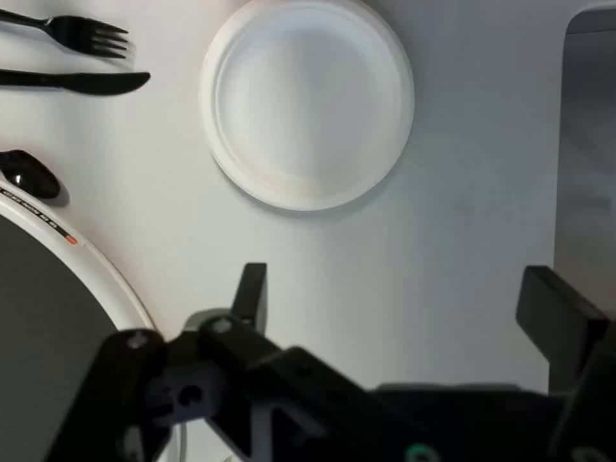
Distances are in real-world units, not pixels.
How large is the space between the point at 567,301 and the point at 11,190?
14.52 inches

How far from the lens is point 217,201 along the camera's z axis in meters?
0.360

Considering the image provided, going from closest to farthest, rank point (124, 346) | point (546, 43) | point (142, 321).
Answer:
point (124, 346) < point (546, 43) < point (142, 321)

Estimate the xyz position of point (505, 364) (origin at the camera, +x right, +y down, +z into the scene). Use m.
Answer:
(0.163, 0.110, 0.390)

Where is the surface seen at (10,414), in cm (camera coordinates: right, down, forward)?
(-24.4, 15.1, 38.3)

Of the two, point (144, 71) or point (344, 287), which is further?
point (344, 287)

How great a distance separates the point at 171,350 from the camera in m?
0.112

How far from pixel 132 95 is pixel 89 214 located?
9.8cm

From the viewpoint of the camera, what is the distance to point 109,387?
9.2 centimetres

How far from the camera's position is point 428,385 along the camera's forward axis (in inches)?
15.55

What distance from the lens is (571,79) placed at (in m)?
0.407

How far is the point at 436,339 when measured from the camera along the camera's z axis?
385mm

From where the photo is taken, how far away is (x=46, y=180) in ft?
1.148

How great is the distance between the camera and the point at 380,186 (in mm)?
356

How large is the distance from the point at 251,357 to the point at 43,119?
0.326 meters

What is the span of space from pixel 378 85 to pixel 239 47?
3.96 inches

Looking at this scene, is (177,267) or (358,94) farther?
(177,267)

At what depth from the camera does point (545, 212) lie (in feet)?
1.173

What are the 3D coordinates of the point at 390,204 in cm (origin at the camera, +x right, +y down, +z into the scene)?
(6.3, -2.0, 35.9)

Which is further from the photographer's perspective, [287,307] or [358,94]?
[287,307]

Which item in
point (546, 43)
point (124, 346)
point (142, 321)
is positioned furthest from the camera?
point (142, 321)

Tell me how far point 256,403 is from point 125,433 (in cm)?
2.5

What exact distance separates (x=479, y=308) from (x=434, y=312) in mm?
36
